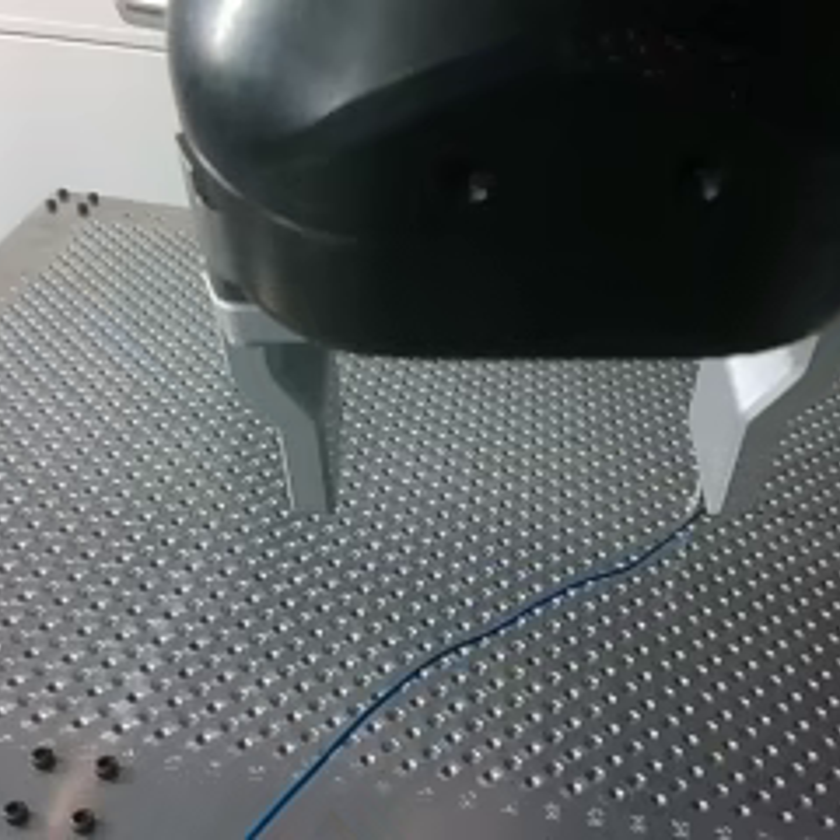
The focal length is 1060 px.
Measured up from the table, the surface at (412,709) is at 0.0 centimeters.
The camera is 40.7 centimeters above the table.
